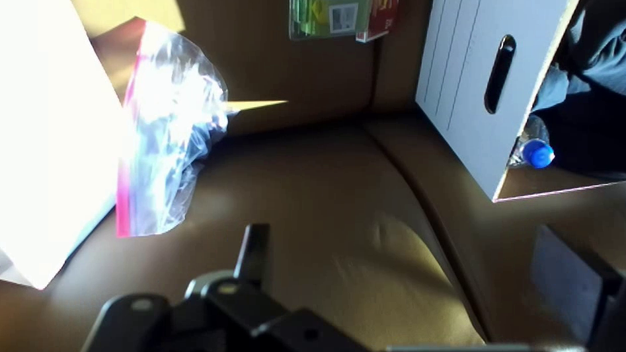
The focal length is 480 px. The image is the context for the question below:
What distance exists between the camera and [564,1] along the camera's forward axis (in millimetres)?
484

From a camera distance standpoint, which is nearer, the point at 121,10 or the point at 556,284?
the point at 556,284

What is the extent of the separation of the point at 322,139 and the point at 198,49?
273 mm

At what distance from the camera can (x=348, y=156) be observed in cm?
78.6

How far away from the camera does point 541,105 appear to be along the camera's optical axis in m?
0.617

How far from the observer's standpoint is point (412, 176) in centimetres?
77.0

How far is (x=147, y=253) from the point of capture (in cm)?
59.2

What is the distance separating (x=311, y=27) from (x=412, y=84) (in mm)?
243

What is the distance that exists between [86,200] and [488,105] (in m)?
0.518

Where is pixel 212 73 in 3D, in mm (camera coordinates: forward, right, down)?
(664, -136, -138)

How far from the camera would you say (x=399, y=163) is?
2.616ft

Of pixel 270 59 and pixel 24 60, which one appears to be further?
pixel 270 59

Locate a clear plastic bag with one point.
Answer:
(170,134)

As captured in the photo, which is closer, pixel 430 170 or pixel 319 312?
pixel 319 312

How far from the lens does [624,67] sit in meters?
0.615

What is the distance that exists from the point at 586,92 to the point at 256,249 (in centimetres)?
66.1

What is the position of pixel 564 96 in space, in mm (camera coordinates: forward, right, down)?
(626, 324, -103)

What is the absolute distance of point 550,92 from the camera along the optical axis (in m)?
0.598
